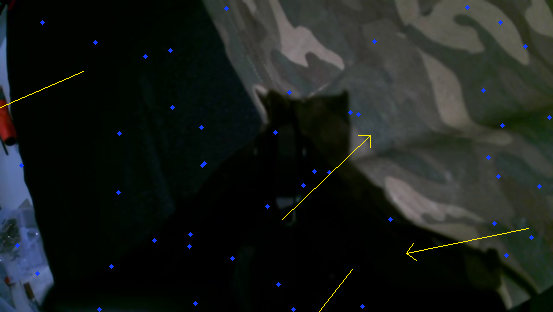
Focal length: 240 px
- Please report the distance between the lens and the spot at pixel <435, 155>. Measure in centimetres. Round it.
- About 10 cm.
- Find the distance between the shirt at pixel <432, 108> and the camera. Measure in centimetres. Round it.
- About 10 cm.
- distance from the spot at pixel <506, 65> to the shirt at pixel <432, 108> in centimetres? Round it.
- About 3 cm.
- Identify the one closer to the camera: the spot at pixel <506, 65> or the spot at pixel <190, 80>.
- The spot at pixel <506, 65>.
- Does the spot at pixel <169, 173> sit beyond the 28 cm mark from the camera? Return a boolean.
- False
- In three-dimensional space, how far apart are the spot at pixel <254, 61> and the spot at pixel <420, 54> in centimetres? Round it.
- About 9 cm.
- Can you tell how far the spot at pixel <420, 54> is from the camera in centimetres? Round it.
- About 11 cm.
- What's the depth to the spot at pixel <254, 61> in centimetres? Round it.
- About 14 cm.
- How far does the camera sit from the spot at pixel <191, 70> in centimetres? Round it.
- About 16 cm.
